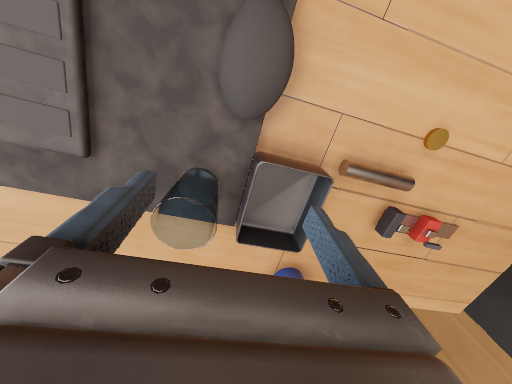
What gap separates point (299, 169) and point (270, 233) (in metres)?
0.152

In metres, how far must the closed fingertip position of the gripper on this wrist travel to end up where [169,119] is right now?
0.209

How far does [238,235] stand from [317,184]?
159 mm

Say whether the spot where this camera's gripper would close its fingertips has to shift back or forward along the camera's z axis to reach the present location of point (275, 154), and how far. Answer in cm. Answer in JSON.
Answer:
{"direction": "forward", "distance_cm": 19.0}

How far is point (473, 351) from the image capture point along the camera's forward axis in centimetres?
117.7

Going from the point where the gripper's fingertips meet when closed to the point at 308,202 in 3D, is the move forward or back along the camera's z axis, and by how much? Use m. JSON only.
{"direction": "forward", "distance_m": 0.224}

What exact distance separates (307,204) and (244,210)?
0.410 ft

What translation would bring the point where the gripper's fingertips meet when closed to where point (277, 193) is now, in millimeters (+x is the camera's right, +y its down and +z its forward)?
(53, -4, 220)

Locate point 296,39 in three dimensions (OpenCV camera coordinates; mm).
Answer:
(53, -201, 274)

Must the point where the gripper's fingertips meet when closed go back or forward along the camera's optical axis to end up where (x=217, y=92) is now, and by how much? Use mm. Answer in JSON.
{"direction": "forward", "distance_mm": 132}

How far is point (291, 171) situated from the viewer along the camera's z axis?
0.355 m

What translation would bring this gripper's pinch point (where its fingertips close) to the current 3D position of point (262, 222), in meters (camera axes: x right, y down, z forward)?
(0.027, 0.051, 0.245)

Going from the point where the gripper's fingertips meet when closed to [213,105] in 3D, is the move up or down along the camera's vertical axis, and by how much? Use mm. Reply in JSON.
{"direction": "up", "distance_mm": 128}

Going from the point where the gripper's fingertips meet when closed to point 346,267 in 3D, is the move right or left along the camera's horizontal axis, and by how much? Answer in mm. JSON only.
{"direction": "right", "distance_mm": 60}

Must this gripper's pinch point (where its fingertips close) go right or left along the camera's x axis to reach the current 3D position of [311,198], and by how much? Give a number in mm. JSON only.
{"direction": "right", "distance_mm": 112}

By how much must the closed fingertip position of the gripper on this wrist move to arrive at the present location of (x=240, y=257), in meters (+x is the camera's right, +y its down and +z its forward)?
(-0.018, 0.130, 0.284)

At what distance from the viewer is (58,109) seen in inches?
10.24

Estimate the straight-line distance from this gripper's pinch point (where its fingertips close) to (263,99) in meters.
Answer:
0.170

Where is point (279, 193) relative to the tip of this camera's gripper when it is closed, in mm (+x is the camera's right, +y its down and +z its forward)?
(56, -4, 220)

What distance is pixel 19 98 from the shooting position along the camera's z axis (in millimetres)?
252
